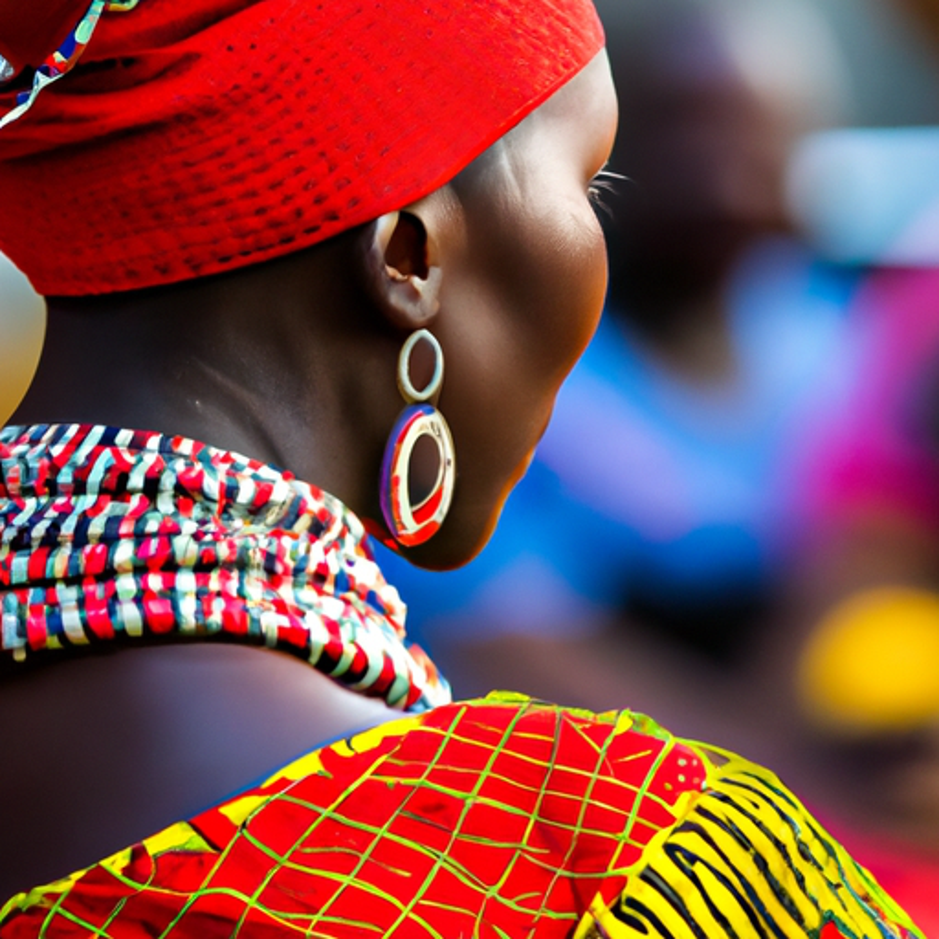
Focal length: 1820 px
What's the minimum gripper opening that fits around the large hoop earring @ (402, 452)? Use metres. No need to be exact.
0.03 metres.
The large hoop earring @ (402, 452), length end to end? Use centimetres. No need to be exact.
9 centimetres.
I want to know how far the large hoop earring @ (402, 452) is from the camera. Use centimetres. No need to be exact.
77 centimetres.
